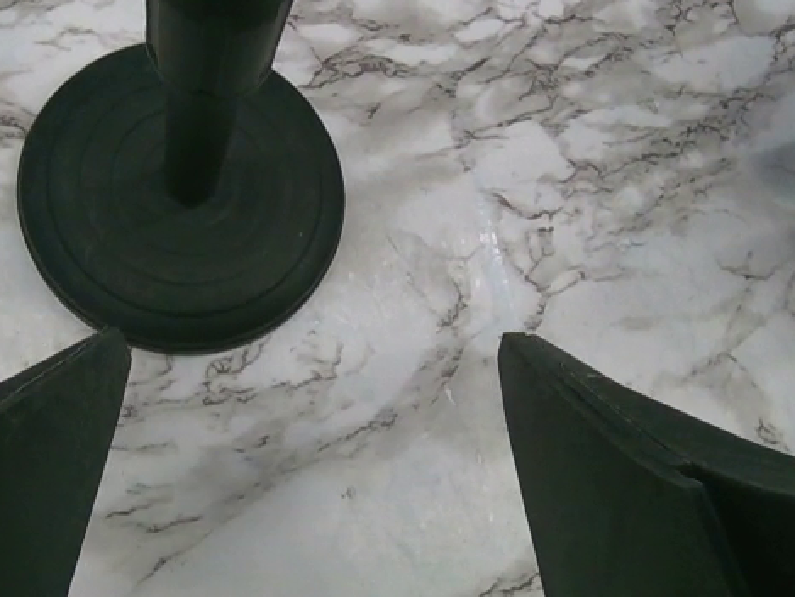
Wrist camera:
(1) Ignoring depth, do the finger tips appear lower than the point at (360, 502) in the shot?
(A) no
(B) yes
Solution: (A) no
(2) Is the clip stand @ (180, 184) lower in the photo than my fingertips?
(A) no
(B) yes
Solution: (A) no
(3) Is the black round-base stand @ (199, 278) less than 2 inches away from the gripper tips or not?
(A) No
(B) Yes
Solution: (A) No
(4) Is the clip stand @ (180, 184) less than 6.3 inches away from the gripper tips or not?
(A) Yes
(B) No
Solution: (A) Yes
